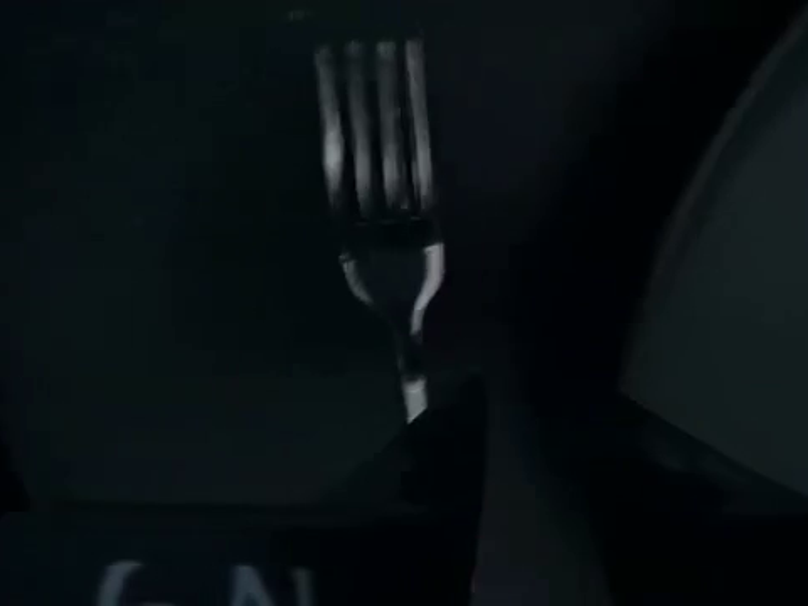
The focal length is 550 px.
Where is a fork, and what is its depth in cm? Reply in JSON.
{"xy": [382, 216], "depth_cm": 11.2}
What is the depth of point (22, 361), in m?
0.11
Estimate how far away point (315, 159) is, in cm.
11.1
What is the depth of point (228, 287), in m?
0.12
